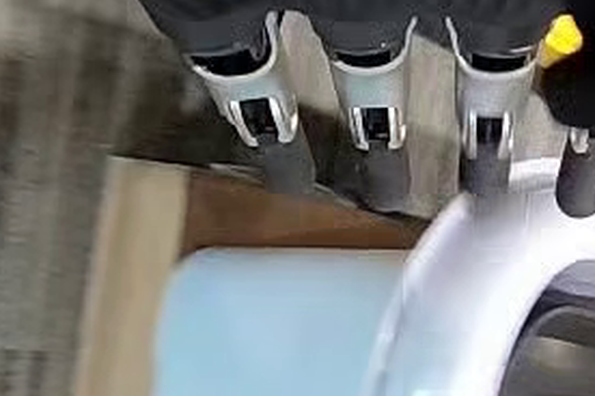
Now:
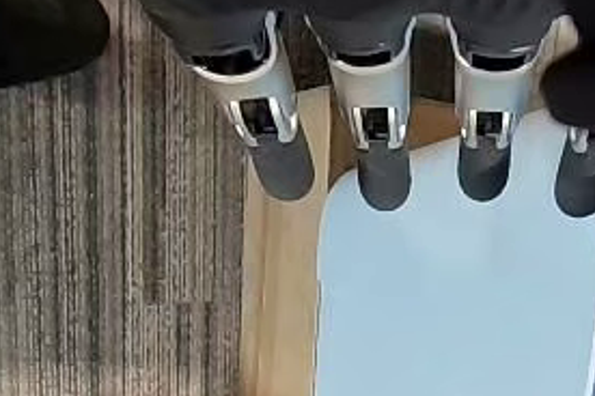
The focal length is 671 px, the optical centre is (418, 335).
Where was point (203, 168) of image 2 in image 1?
[49, 215]
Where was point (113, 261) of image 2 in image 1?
out of view
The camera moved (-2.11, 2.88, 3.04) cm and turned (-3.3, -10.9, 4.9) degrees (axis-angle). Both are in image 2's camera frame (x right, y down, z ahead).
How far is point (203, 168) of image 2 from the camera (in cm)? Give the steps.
Match in image 1: (49, 215)
Lens distortion: small
Corrected for the turn = (49, 215) rotated by (3.3, 10.9, -4.9) degrees = (189, 211)
Parallax in y = 211 - 168 = 43 px
Pixels from centre = 211 - 335 = -124 px
Depth = (focal length × move down - pixels from centre × move ahead) / parallax = (671 × 2.88 - (-124) × 3.04) / 43 = (1932.48 - (-376.96)) / 43 = 2309.44 / 43 = 53.7 cm
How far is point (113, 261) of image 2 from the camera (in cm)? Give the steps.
Match in image 1: out of view, so can't triangulate
Depth ≈ 52.6 cm
